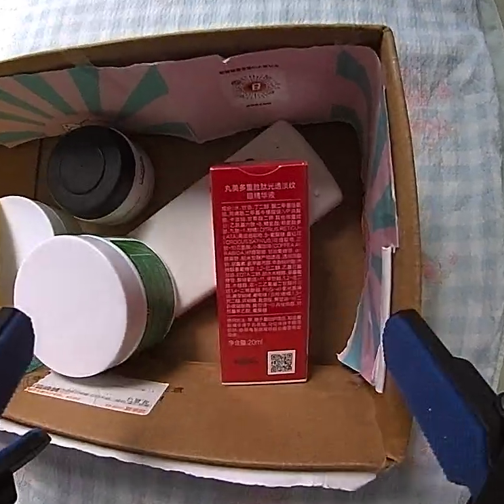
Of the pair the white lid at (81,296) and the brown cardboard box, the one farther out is the white lid.
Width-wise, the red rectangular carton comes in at 4.1 cm.
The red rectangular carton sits 17.5 cm from the camera.
